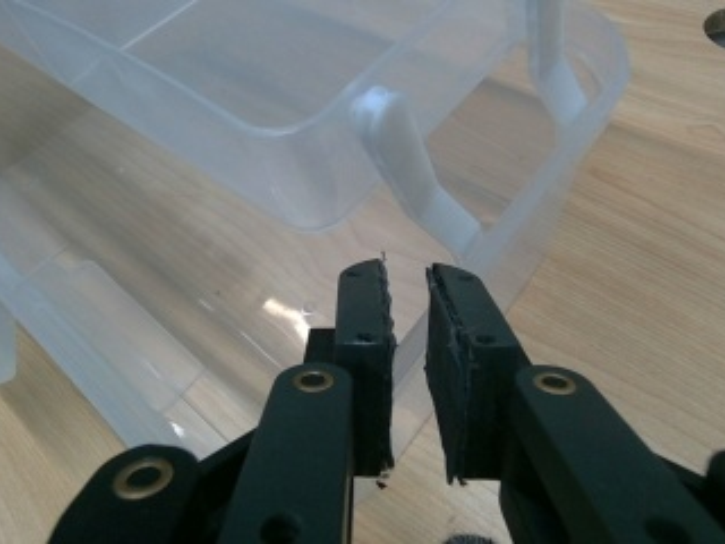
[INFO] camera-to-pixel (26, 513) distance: 0.20 m
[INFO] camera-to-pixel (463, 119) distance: 0.29 m
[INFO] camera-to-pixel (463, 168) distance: 0.27 m
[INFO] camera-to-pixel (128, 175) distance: 0.30 m
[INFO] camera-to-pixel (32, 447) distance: 0.22 m
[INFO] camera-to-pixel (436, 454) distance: 0.19 m
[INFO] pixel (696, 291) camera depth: 0.22 m
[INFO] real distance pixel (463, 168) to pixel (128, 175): 0.20 m
